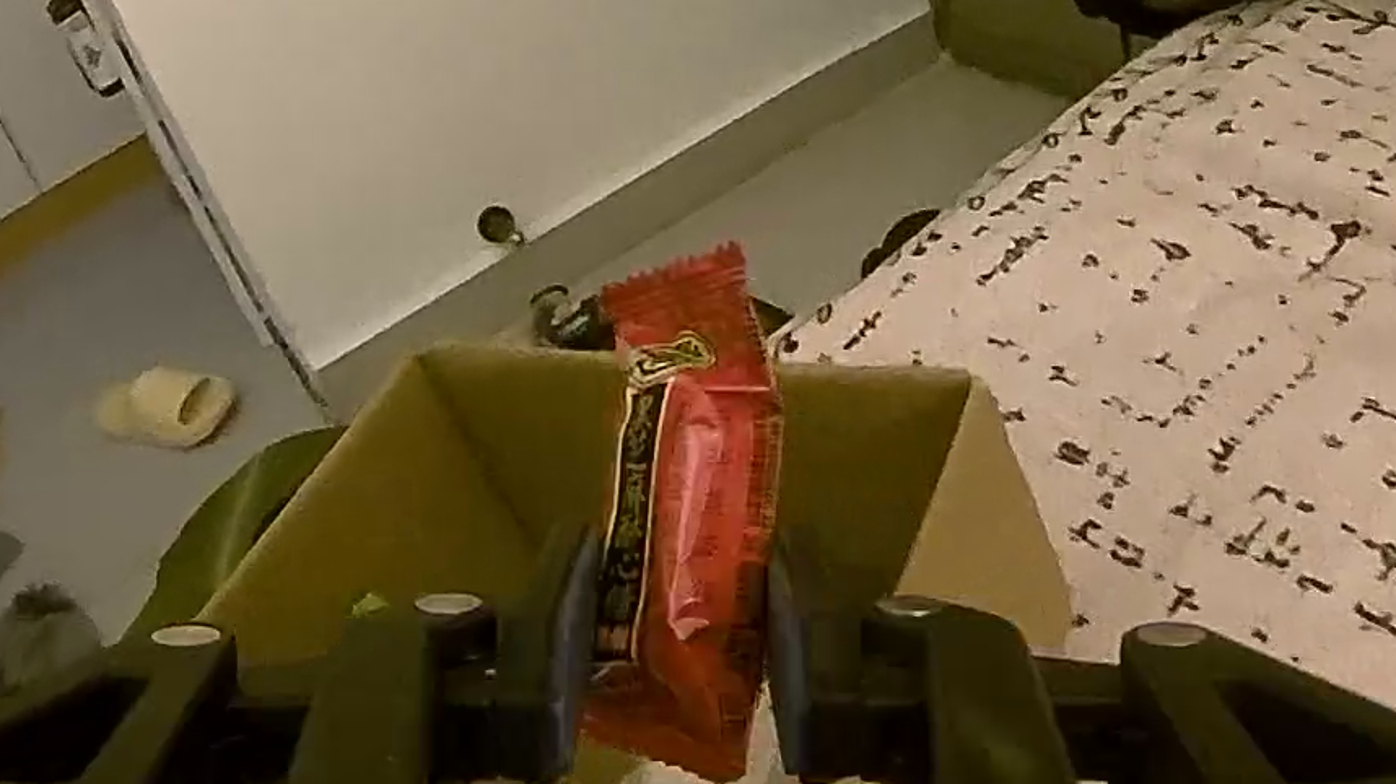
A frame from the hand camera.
Q1. check: width of the red snack pack < 3.8 centimeters? Answer yes or no.
A1. yes

Q2. Checking: how far is the red snack pack from my camera right now? Tell me briefly.
A2. Somewhere near 13.3 centimeters.

Q3. Find the distance between the cardboard box at (485,446) and the camera. Tell me briefly.
A3. 31.5 centimeters, roughly.

